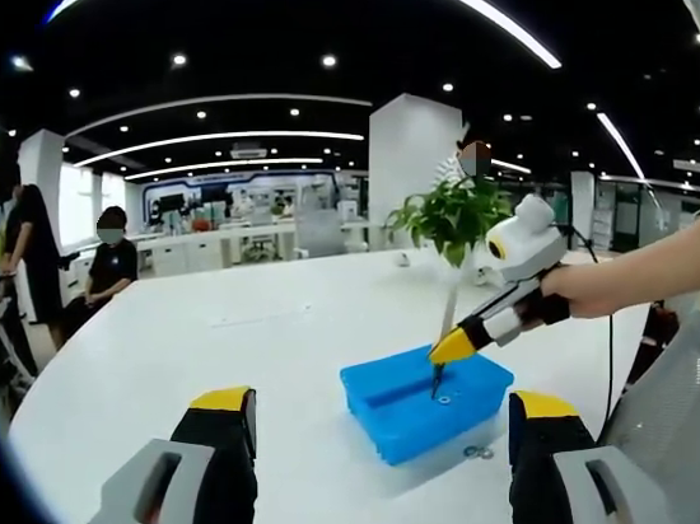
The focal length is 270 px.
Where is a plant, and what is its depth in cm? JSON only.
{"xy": [453, 215], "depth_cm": 69.5}
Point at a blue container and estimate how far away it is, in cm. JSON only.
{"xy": [388, 389], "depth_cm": 31.1}
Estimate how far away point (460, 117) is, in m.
3.33
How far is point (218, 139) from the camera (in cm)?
411.4
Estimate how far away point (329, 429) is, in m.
0.25
